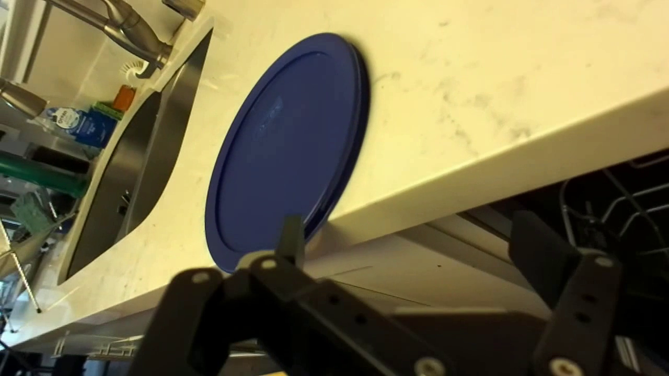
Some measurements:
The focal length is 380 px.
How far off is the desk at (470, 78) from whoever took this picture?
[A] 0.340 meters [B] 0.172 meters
B
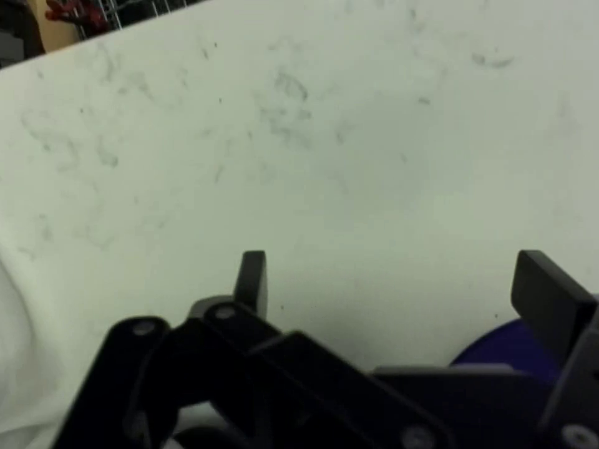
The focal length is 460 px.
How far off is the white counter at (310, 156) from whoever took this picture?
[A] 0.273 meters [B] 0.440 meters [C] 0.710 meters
A
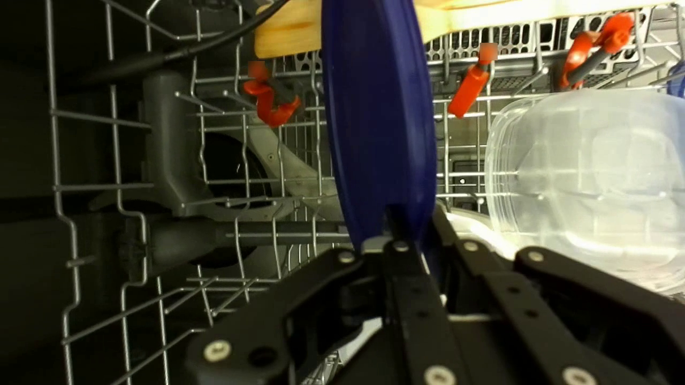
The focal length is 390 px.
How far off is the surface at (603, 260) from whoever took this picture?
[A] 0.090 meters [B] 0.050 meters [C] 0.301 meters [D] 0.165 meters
C
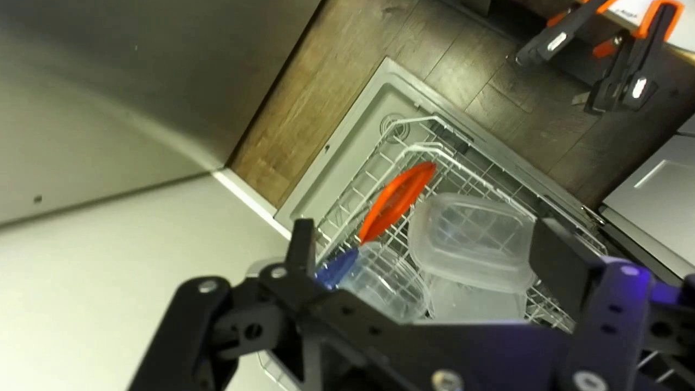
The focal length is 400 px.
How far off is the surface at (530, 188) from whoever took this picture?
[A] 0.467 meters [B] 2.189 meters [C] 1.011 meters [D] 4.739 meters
C
